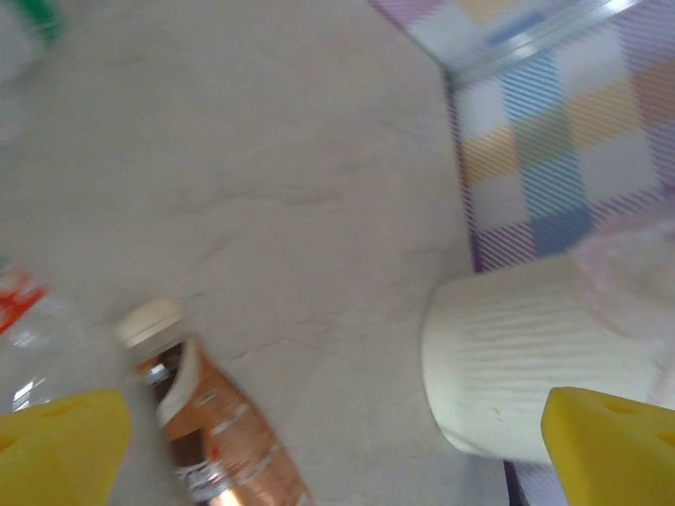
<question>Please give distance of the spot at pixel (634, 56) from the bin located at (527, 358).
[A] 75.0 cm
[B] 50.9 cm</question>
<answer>B</answer>
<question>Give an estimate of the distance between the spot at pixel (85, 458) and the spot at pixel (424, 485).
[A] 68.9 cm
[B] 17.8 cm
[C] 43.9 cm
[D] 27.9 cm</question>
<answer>C</answer>
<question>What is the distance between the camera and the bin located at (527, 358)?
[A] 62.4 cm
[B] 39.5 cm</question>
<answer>B</answer>
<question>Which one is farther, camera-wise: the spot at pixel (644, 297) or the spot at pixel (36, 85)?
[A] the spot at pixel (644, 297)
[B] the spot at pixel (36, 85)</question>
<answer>A</answer>
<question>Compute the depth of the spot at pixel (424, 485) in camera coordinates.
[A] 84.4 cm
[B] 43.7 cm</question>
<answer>B</answer>
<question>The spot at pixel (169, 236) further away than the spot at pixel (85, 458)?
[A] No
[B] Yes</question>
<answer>B</answer>
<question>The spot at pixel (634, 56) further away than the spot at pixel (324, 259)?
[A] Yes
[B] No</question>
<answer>A</answer>
